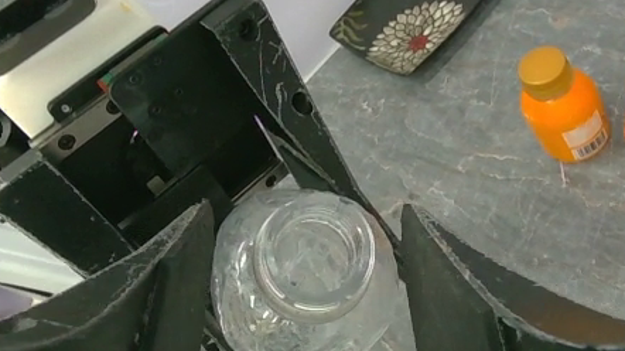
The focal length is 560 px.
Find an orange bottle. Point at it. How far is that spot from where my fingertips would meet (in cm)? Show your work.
Where the fingertips would meet: pixel (308, 217), depth ≈ 14.9 cm
Orange bottle: pixel (562, 104), depth ≈ 45.7 cm
Forward = object depth − fingertip depth = 45.7 − 14.9 = 30.8 cm
Right of the fingertips ≈ 20.6 cm
Down from the fingertips ≈ -5.0 cm
Distance = √(forward² + right² + down²) = √(30.8² + 20.6² + (-5.0)²) = 37.4 cm
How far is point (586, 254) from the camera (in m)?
0.47
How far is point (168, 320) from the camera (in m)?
0.10
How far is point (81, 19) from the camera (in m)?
0.18
